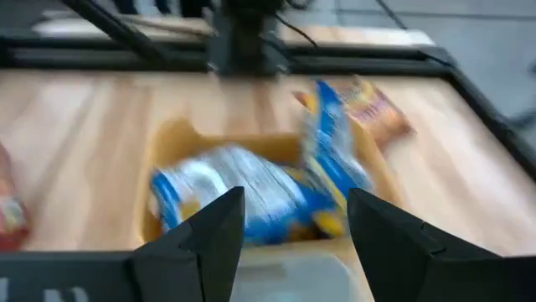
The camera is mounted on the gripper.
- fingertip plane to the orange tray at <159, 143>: 0.153 metres
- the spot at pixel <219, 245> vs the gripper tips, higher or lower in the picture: lower
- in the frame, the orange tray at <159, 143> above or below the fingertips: above
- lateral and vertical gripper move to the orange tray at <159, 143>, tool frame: left: 0.119 metres, down: 0.029 metres
